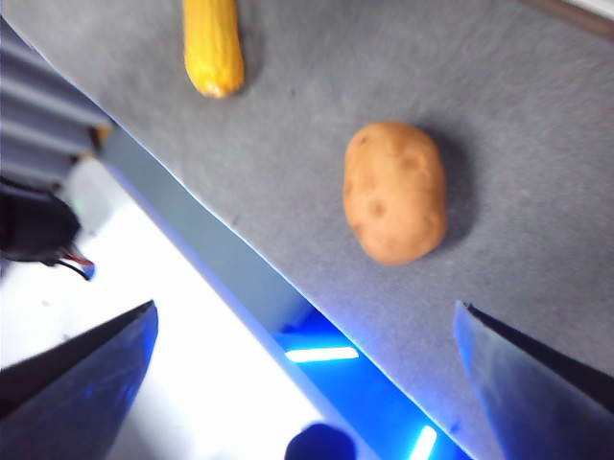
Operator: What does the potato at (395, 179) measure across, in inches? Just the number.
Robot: 2.4
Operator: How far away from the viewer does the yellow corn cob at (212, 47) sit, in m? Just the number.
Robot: 0.355
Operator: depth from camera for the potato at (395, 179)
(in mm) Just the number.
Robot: 250
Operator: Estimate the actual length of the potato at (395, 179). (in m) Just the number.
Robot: 0.087
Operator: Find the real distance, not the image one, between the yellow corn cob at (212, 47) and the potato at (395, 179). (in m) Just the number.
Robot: 0.206
